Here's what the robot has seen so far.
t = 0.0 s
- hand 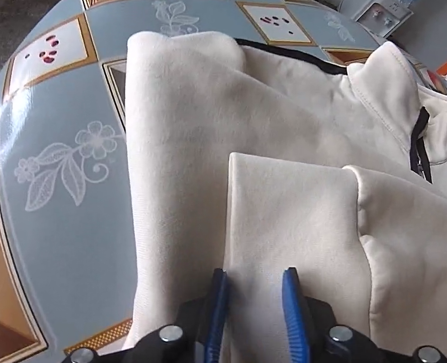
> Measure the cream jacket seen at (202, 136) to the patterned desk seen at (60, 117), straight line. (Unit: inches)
3.2
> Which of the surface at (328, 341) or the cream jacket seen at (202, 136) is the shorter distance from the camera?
surface at (328, 341)
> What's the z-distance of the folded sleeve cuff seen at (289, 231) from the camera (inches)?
5.0
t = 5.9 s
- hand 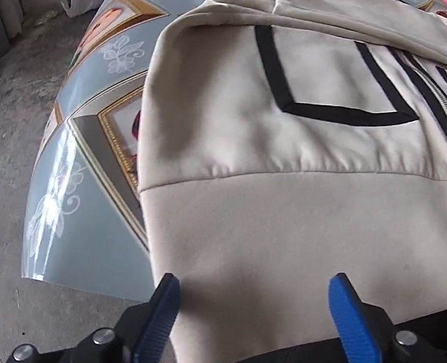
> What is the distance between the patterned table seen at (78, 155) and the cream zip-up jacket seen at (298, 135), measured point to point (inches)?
5.1
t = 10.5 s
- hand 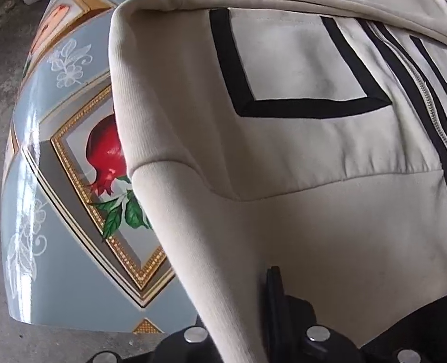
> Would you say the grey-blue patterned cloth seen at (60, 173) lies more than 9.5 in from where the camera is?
nope
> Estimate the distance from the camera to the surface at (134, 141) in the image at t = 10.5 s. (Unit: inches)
4.5
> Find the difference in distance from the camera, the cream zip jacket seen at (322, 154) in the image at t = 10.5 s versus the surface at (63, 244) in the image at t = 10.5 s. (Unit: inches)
1.0
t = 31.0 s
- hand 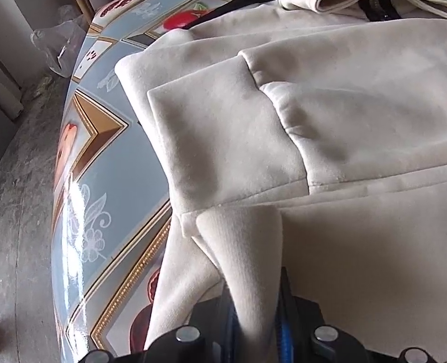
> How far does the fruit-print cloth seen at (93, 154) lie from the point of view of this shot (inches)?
8.2
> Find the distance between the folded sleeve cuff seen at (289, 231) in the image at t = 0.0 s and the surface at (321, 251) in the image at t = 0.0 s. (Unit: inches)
0.7
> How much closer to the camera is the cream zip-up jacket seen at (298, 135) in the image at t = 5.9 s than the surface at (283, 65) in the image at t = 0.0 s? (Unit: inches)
1.8
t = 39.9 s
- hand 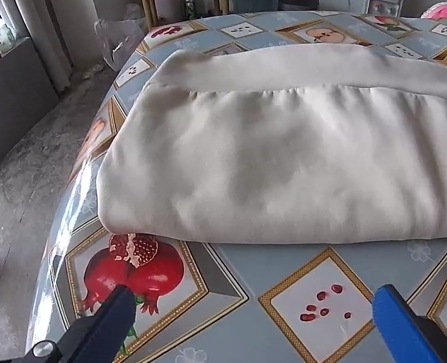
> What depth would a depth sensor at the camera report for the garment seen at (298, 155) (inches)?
9.4
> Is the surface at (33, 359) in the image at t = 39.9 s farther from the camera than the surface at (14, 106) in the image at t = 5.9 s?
nope
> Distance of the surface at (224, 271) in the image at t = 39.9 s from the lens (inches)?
8.1
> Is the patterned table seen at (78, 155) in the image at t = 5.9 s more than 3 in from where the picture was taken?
yep
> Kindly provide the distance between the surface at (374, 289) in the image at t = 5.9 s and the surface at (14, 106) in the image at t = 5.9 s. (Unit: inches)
43.9
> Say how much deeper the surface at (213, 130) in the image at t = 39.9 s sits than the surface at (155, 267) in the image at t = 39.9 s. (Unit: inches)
1.8
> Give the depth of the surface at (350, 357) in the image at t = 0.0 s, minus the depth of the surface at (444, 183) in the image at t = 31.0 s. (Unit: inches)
-2.2
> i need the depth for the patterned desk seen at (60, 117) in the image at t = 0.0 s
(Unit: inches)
5.5
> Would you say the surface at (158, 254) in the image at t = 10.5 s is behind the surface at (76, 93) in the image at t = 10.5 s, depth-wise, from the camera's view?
nope
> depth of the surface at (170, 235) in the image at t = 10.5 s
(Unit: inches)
3.8
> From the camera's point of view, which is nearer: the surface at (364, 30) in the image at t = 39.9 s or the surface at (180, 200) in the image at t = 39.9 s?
surface at (180, 200) in the image at t = 39.9 s
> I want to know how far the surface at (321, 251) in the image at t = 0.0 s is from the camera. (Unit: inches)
5.0
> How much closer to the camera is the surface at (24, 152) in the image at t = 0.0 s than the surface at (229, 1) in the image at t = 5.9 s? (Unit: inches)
4.6
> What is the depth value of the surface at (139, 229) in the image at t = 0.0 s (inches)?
4.3
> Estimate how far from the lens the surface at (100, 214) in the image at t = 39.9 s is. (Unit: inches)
8.4
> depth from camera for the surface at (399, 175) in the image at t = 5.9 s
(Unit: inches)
6.1
